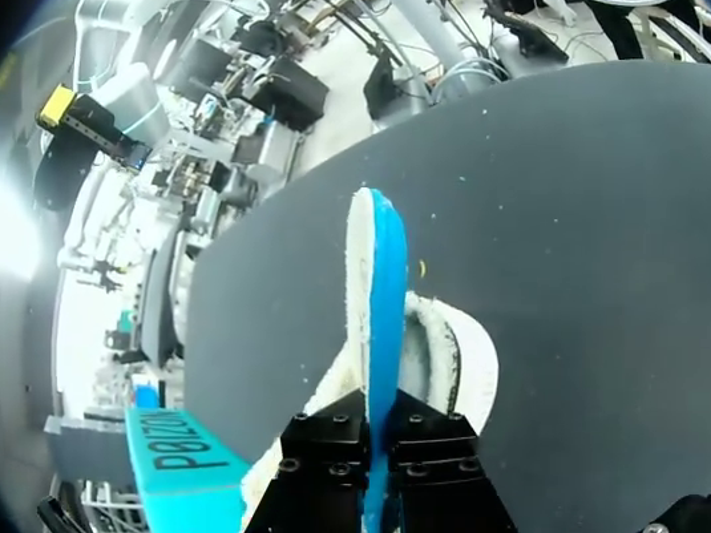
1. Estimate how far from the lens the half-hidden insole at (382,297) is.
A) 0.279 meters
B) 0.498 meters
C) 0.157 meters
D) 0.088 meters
D
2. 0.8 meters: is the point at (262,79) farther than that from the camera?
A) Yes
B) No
A
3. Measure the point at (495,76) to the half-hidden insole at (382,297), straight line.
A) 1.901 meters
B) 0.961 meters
B
